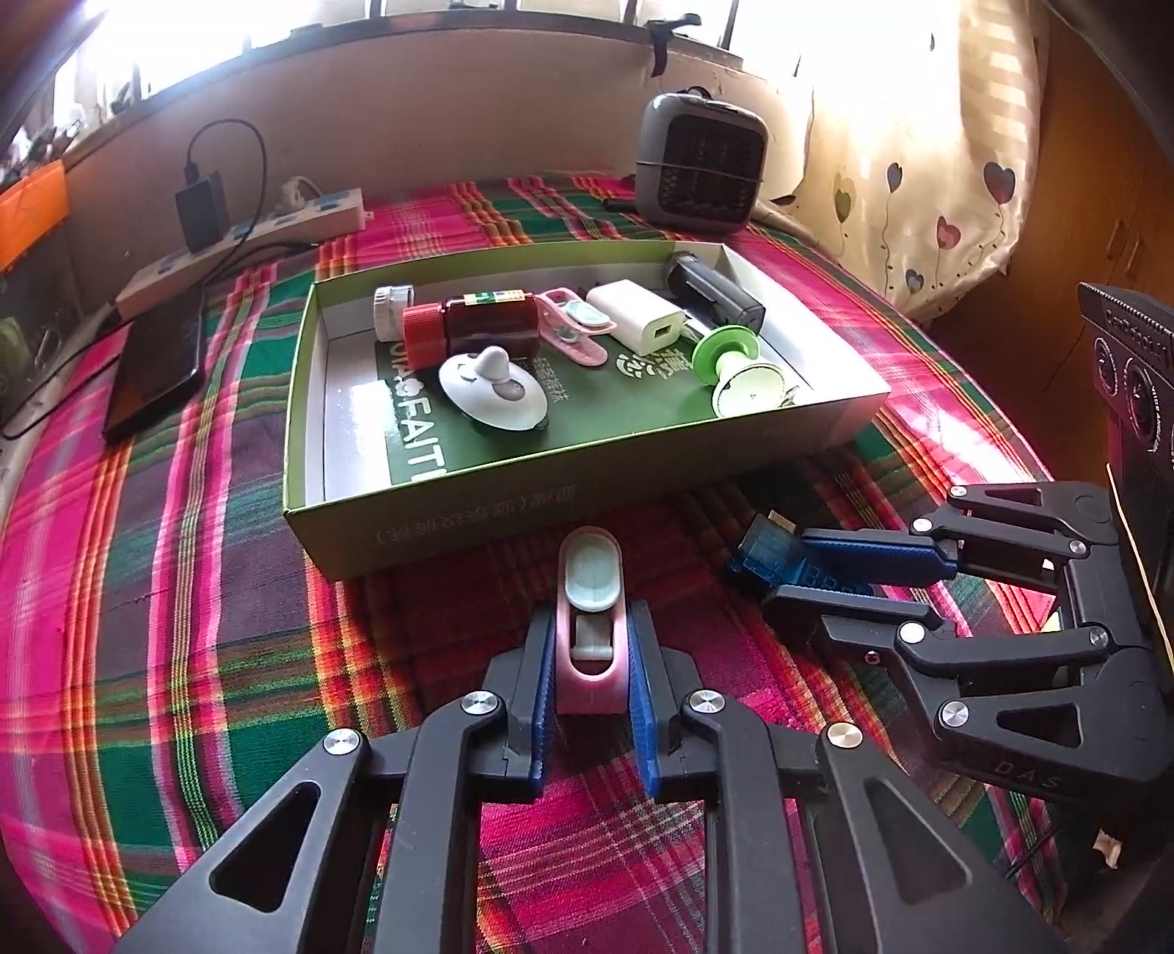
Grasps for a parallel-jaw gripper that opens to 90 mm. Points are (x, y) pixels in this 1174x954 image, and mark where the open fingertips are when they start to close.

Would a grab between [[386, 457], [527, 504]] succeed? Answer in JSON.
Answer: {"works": false, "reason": "misses"}

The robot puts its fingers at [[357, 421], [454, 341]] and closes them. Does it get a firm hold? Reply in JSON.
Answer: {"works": false, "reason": "misses"}

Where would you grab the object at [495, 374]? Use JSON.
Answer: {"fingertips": [[385, 408], [607, 412]]}

